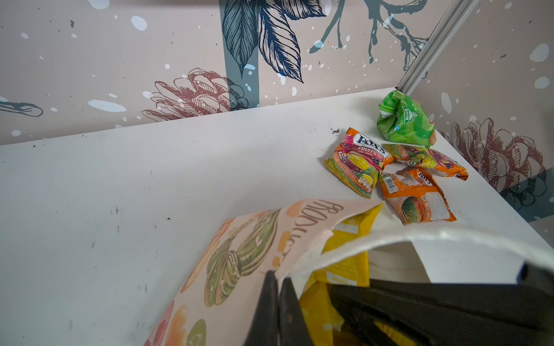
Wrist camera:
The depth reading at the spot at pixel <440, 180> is 50.8 centimetres.
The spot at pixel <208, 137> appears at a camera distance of 49.5 centimetres.
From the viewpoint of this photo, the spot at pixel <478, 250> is 41.8 centimetres away.
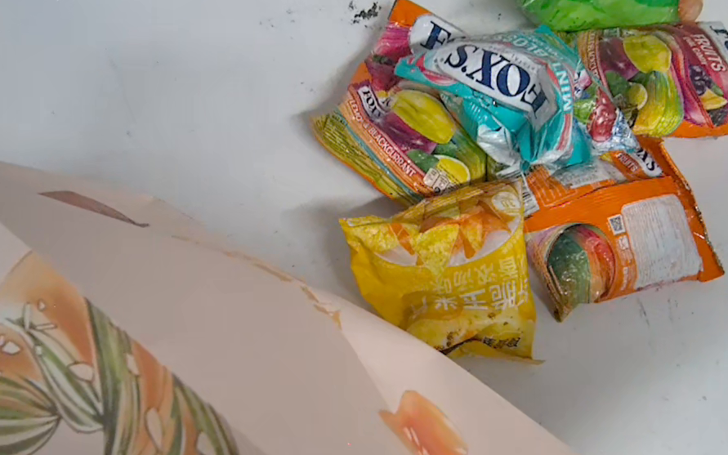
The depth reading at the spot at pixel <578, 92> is 38.6 centimetres.
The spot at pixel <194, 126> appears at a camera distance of 42.7 centimetres.
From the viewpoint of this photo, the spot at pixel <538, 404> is 36.7 centimetres away.
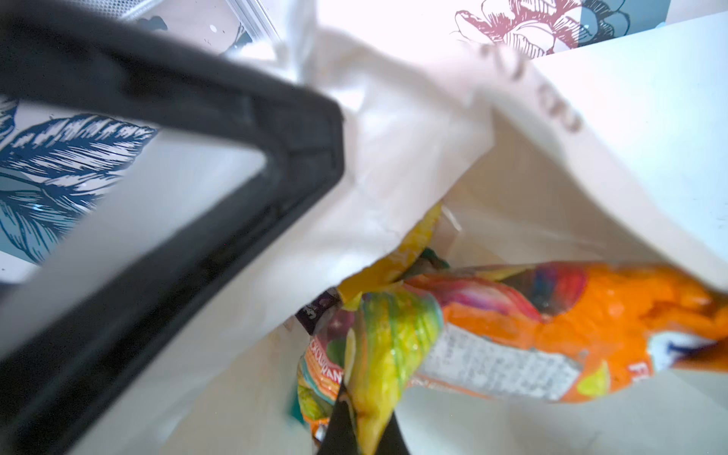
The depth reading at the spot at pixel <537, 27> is 39.1 centimetres.
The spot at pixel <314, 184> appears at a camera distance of 5.0 centimetres.
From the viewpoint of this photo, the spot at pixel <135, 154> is 42.3 centimetres away.
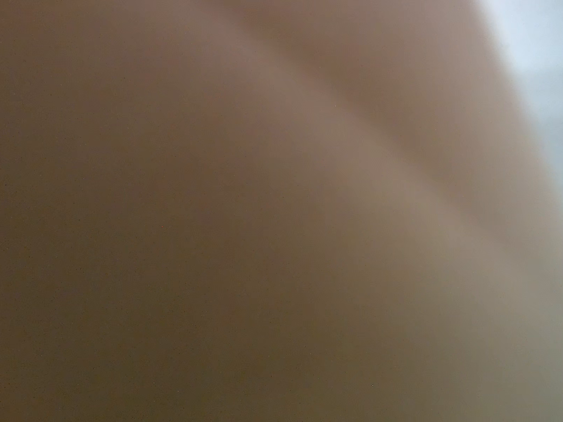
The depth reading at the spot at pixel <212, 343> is 2.9 centimetres.
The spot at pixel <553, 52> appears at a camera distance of 20.1 centimetres.
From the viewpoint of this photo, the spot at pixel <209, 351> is 2.9 centimetres away.
